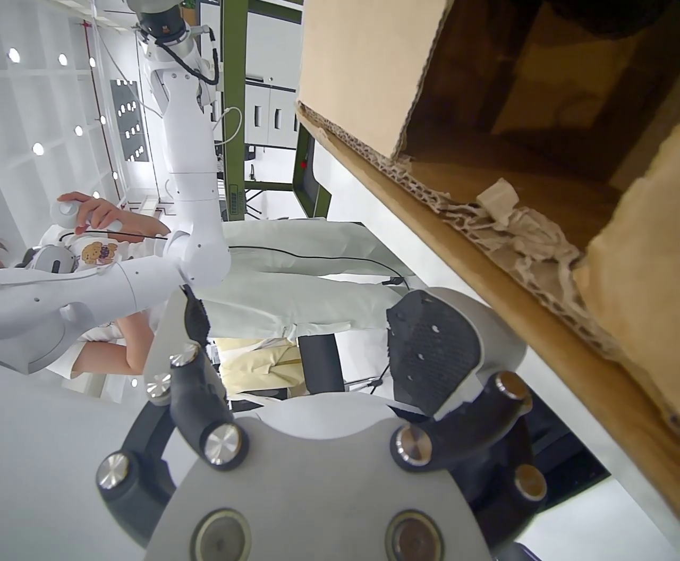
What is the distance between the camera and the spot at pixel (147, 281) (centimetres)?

42.6 centimetres.

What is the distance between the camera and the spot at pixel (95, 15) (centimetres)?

415.2 centimetres.

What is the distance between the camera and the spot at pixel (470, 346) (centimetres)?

7.6 centimetres.

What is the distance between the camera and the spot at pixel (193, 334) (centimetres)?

9.5 centimetres.

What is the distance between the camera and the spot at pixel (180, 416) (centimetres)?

6.3 centimetres.

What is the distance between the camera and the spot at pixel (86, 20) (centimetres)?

439.5 centimetres.

